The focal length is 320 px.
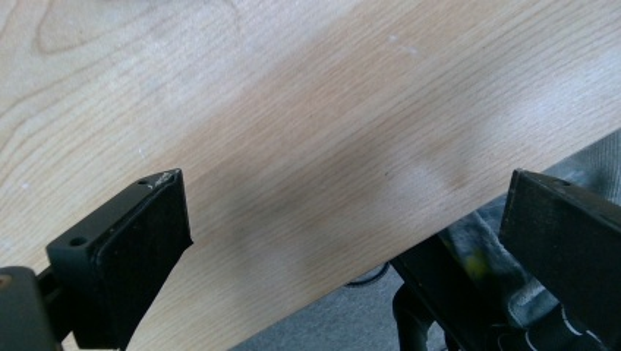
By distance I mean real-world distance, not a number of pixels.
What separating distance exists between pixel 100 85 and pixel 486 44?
126 mm

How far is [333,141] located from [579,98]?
0.263ft

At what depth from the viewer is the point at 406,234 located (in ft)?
0.392

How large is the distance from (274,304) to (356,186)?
0.062 m

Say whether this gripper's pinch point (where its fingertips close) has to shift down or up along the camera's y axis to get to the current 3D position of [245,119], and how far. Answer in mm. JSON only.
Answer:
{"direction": "up", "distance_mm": 21}

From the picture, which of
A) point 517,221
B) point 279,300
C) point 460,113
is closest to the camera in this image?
point 517,221

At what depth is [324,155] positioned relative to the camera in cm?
11.1

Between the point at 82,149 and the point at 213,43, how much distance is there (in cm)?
6.2

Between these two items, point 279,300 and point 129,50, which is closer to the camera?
point 129,50

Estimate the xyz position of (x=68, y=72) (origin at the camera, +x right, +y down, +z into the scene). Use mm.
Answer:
(-81, -34, 105)

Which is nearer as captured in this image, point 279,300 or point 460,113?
point 460,113

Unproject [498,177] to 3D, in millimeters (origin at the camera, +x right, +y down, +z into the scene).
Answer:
(66, 1, 111)

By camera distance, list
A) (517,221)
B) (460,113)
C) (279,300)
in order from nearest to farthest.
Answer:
(517,221) → (460,113) → (279,300)

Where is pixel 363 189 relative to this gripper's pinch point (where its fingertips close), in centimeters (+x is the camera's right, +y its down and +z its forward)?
(0.9, 0.3, 0.3)

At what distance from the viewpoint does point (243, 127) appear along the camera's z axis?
0.109 metres

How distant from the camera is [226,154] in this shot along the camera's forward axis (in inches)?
4.40

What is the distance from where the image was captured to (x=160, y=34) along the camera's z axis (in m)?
0.100

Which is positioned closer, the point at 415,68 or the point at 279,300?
the point at 415,68

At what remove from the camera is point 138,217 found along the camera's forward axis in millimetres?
67

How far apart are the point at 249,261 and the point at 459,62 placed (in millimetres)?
103

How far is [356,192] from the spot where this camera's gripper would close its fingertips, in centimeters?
0.8

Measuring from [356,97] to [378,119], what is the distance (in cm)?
1.0

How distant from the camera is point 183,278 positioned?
0.424 feet

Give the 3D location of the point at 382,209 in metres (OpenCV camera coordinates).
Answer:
(0.026, 0.012, 0.117)

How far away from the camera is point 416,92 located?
103 millimetres

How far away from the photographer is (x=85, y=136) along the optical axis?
0.365 feet

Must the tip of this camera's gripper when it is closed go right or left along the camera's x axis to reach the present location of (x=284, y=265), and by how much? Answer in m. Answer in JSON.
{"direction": "left", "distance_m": 0.020}
